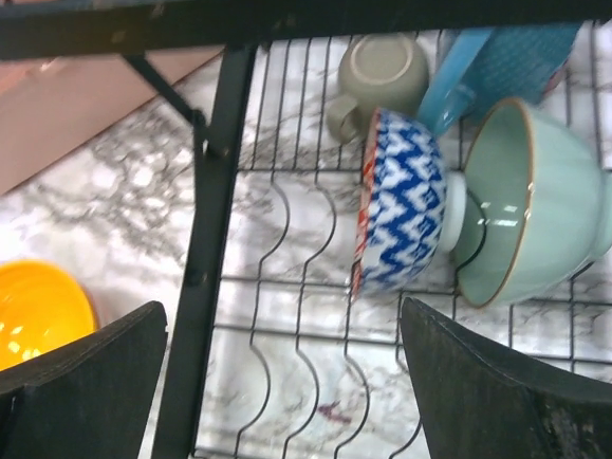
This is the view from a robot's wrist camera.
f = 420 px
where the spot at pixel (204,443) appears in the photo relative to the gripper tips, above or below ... below
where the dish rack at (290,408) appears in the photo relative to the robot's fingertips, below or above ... below
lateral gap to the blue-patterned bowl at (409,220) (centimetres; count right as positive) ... 6.2
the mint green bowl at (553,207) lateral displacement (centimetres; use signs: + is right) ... 12.1
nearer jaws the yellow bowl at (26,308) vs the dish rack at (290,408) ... dish rack
